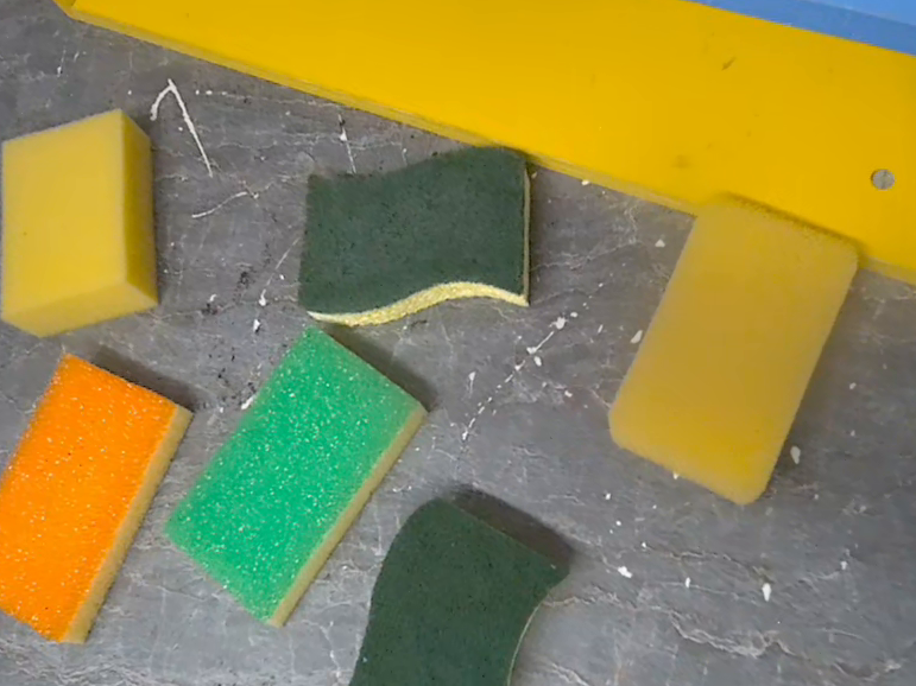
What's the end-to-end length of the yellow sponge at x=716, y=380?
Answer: Approx. 115 millimeters.
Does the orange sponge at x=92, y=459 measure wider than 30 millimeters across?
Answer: Yes.
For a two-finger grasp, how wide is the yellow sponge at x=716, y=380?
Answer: Approx. 68 millimeters.
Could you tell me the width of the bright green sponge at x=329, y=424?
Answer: Approx. 69 millimeters.
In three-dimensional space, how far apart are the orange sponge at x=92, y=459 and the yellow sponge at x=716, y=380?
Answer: Approx. 292 millimeters.
